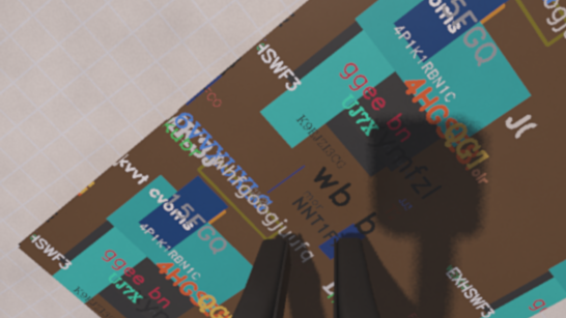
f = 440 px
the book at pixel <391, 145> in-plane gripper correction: right 0.028 m; up 0.035 m
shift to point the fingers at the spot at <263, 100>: left 0.017 m; up 0.051 m
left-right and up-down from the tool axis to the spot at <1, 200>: left 0.133 m; up 0.002 m
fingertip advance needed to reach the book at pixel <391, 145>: 0.013 m
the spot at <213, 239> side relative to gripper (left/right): left
